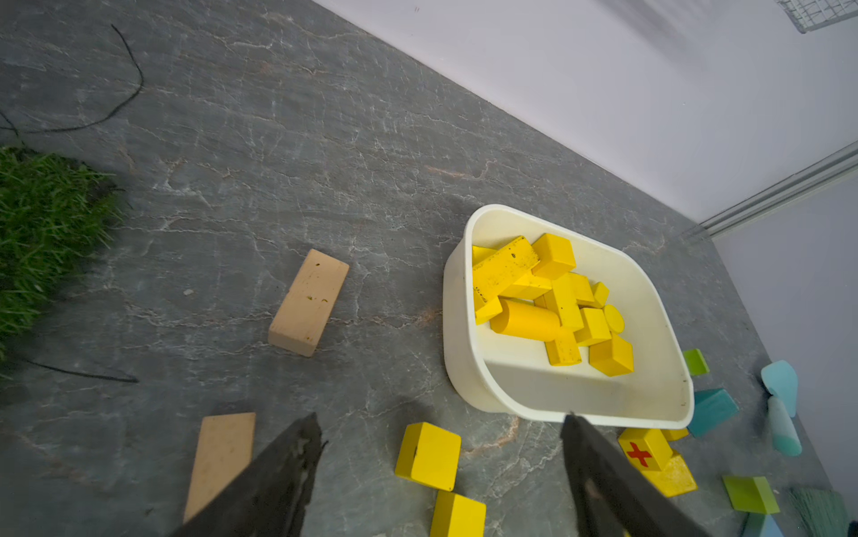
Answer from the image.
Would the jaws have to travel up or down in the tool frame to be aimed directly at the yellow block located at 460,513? down
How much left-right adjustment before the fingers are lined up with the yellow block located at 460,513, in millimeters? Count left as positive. -17
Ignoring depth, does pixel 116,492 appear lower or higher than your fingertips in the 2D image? lower
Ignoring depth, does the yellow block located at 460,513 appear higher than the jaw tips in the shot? no
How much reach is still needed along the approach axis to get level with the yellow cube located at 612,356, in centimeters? 16.8
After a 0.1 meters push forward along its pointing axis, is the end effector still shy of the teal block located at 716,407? yes
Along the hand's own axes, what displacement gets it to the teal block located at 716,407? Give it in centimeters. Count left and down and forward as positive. [-33.2, 21.0, 18.0]
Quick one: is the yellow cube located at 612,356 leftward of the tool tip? no
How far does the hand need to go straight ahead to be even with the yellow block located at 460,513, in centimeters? 3.9
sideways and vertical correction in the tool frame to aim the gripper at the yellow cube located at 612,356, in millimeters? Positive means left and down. [-180, 125]
